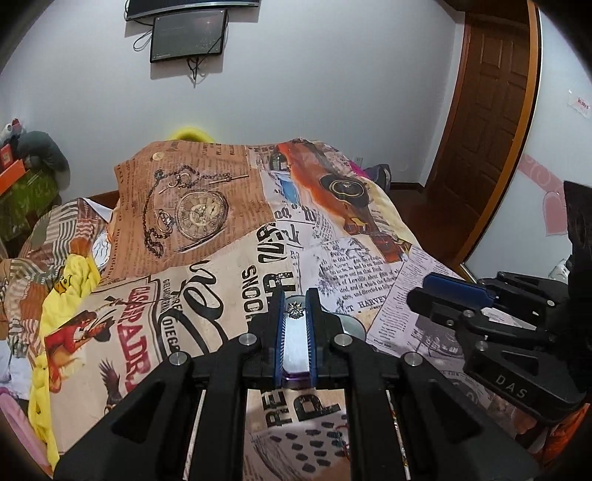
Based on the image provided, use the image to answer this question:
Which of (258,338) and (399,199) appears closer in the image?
(258,338)

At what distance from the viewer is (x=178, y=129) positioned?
1.074 metres

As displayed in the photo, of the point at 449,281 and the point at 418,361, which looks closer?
the point at 418,361

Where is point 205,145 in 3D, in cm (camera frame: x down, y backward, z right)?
(-30.3, -65.7, -29.5)

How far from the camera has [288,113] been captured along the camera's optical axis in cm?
125.4

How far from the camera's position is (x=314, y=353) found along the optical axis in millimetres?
74

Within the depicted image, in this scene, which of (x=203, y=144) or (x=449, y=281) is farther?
(x=203, y=144)

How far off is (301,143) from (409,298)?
0.716 meters

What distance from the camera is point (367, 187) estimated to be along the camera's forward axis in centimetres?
68.0

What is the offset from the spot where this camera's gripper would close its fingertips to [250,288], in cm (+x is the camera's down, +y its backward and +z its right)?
(2.7, -14.3, -5.6)

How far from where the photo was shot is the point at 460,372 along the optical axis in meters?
0.170

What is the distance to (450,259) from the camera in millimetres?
1338

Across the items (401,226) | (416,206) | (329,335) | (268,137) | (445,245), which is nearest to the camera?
(329,335)

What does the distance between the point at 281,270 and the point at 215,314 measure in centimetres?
10.4

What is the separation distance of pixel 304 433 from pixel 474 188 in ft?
6.624

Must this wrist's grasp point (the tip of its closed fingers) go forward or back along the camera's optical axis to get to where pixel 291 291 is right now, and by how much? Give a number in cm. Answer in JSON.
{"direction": "forward", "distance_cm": 15.3}

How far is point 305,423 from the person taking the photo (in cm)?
15.2

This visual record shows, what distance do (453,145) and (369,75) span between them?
990mm

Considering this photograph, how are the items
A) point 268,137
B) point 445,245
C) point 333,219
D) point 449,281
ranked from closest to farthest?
point 449,281 → point 333,219 → point 268,137 → point 445,245

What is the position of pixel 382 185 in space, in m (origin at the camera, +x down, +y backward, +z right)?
(-0.363, -1.469, 0.592)

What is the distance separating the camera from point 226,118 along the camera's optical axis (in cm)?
114.6

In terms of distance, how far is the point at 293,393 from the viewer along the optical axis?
0.178m

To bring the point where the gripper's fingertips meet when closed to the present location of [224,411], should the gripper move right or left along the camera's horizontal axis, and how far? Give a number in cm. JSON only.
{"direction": "left", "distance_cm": 1.9}

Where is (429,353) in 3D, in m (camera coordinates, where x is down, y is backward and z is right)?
(0.141, -0.216, 0.162)

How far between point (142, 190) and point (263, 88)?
1011mm

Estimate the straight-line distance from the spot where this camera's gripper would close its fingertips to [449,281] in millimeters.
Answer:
111

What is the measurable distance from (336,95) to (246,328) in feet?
4.838
